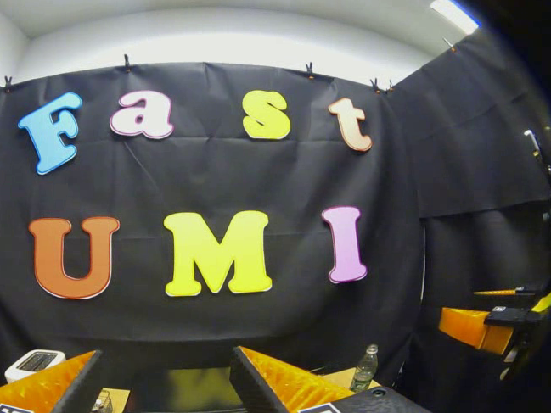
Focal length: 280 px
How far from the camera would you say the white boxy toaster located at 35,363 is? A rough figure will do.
13 inches

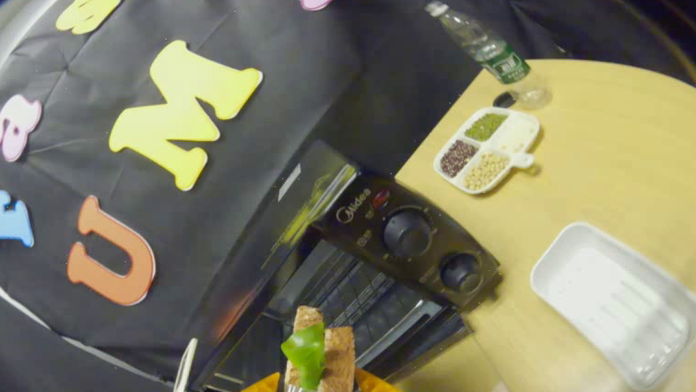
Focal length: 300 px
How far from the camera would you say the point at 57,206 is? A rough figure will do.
22 inches

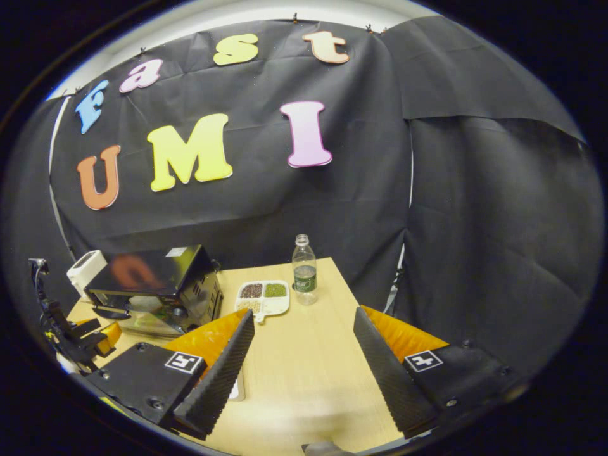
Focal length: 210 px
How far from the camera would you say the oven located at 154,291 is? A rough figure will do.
12 inches

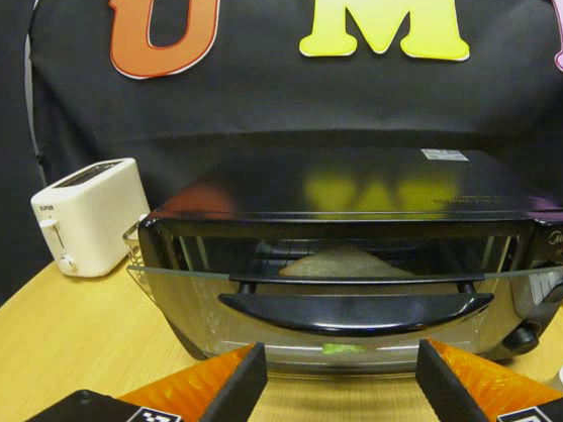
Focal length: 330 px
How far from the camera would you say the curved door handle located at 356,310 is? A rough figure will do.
6 inches

